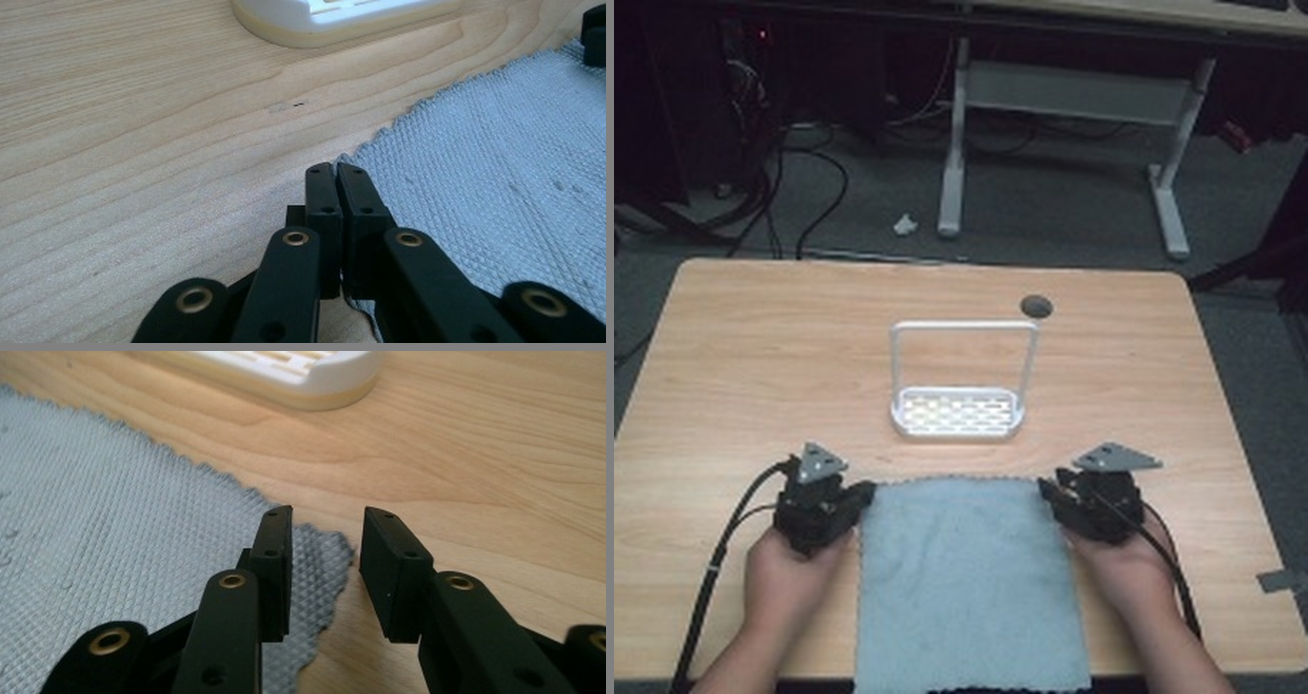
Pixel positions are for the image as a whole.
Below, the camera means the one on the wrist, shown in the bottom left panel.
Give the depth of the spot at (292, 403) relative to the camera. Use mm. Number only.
155
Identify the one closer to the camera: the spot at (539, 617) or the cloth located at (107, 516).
spot at (539, 617)
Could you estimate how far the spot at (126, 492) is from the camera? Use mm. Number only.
134
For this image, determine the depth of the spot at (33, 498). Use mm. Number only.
135
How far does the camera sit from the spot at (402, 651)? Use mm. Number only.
98
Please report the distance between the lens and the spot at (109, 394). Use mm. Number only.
171
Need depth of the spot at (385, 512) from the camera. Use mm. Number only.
93
